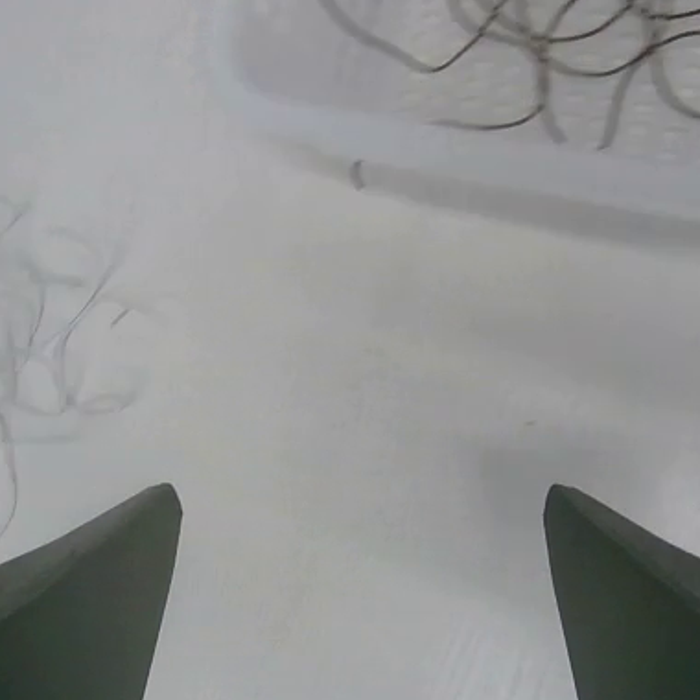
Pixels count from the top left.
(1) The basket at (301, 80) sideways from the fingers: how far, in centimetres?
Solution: 2.6 centimetres left
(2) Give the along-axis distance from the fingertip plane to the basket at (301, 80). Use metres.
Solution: ~0.230 metres
